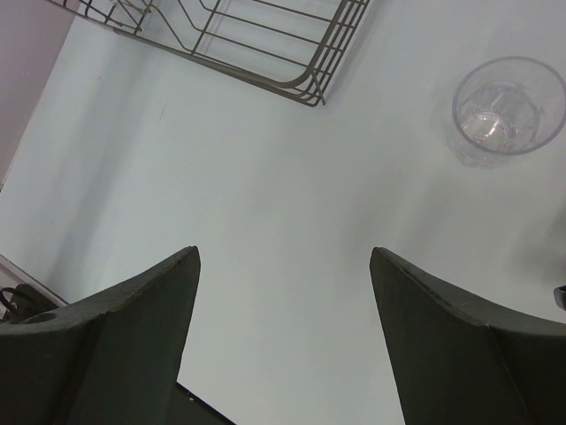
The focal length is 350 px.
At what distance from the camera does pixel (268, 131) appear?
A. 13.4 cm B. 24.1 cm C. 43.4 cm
C. 43.4 cm
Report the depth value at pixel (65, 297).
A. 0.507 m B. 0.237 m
A. 0.507 m
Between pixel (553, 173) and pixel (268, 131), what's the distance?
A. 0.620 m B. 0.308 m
B. 0.308 m
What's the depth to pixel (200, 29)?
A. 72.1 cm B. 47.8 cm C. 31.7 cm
B. 47.8 cm
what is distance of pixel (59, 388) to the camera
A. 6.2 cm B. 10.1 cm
A. 6.2 cm
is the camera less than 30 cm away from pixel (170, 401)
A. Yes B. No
B. No
